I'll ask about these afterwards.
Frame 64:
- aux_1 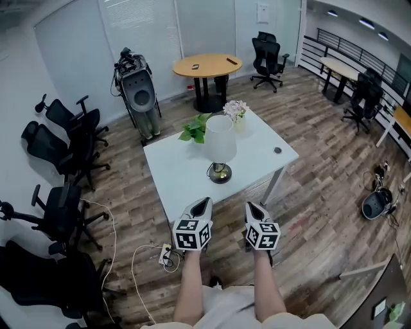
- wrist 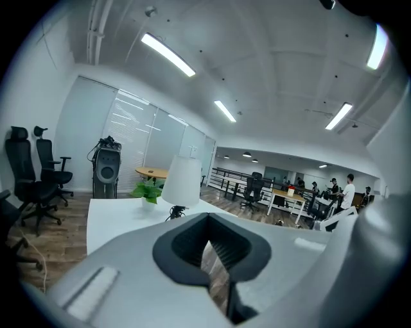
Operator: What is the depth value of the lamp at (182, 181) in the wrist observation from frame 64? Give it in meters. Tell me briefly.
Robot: 0.33 m.
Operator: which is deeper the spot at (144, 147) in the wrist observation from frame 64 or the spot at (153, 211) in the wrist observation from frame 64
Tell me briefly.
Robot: The spot at (144, 147) in the wrist observation from frame 64 is the farther one.
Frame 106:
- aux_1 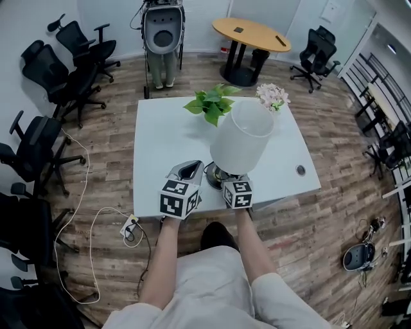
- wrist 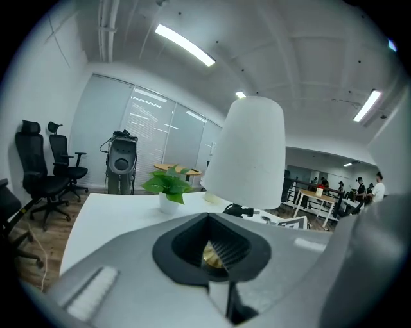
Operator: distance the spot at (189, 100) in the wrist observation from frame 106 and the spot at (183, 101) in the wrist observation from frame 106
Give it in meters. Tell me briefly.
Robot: The distance is about 0.19 m.
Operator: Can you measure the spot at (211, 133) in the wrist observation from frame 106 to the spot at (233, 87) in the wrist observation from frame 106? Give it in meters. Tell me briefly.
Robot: The distance is about 1.65 m.
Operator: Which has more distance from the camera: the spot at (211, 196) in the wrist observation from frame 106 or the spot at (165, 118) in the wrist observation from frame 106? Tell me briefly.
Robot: Farther: the spot at (165, 118) in the wrist observation from frame 106
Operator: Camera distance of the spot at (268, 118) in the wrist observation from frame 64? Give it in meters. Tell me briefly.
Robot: I'd say 3.13 m.
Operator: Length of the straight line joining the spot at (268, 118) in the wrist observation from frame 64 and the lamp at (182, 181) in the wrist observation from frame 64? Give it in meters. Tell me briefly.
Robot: Roughly 4.16 m in a straight line.
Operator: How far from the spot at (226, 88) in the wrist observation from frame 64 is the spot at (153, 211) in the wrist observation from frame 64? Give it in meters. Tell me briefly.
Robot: Roughly 3.37 m in a straight line.
